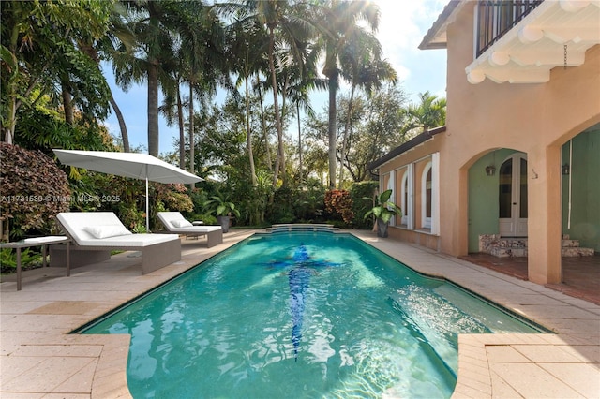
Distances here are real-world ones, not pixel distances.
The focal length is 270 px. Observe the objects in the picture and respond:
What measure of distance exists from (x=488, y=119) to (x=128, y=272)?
8961mm

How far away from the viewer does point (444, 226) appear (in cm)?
826

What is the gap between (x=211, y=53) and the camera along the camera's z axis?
1591 centimetres

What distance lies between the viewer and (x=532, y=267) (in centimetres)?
517

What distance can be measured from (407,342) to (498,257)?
5.66m

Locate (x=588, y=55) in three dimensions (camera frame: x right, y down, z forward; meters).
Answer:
(4.35, -2.17, 4.11)

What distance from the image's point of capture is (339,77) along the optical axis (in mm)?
18859

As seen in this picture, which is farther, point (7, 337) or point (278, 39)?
point (278, 39)

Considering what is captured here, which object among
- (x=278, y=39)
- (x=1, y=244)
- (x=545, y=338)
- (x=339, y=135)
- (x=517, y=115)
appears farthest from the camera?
(x=339, y=135)

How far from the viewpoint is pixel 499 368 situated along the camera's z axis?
2.44m

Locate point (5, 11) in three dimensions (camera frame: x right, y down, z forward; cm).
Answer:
(-661, -422, 611)

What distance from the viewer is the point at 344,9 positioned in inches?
638

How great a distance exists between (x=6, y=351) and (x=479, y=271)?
7.63 metres

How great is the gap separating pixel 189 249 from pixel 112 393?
7397mm

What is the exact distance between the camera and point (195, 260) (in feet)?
23.4

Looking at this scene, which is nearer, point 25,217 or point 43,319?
point 43,319

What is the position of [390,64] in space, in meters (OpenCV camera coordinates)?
(6.13, -9.18, 18.47)

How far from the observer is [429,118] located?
18.7 metres

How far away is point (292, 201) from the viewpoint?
59.5ft

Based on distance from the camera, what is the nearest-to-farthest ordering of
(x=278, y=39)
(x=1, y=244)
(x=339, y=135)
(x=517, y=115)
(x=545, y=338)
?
1. (x=545, y=338)
2. (x=1, y=244)
3. (x=517, y=115)
4. (x=278, y=39)
5. (x=339, y=135)

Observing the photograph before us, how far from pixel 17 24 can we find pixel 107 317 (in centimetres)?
706

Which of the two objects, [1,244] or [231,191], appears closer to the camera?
[1,244]

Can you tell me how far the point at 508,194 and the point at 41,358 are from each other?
416 inches
